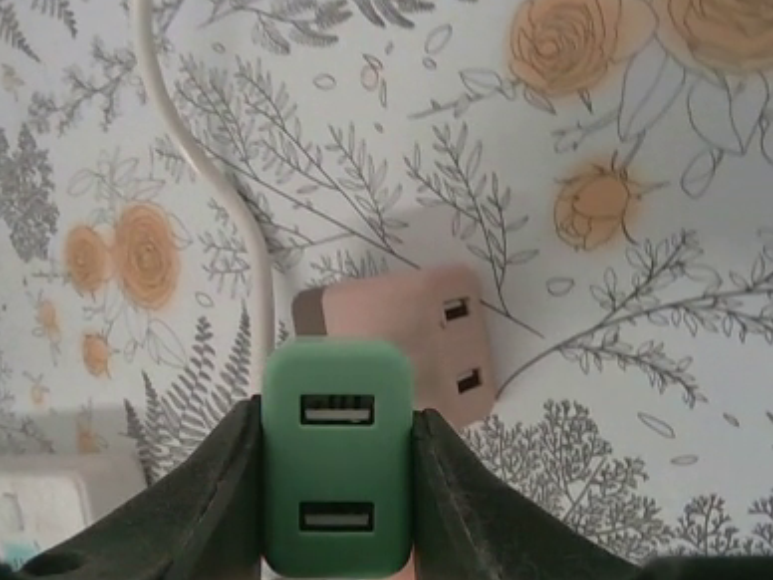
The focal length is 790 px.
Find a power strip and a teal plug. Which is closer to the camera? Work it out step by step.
Power strip: at (12, 505), depth ~ 32.7 cm
Teal plug: at (335, 393), depth ~ 13.0 cm
Depths: 13.0 < 32.7
Closer to the camera: teal plug
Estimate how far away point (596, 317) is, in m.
0.184
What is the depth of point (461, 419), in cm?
19.5
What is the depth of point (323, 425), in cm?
13.0
